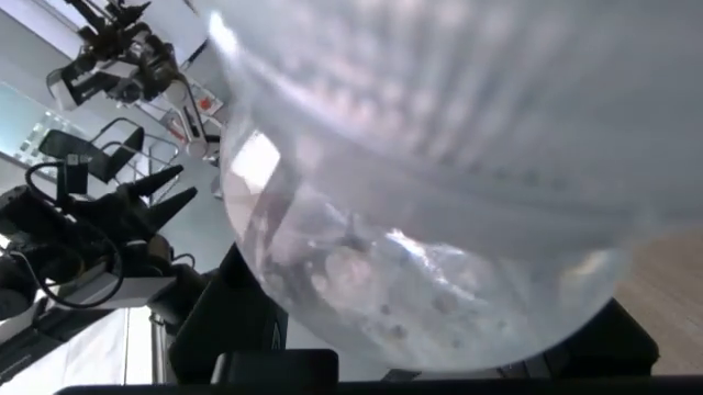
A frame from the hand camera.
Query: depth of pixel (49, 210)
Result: 52.3cm
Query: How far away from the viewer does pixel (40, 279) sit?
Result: 53.3cm
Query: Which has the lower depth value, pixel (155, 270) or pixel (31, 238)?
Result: pixel (31, 238)
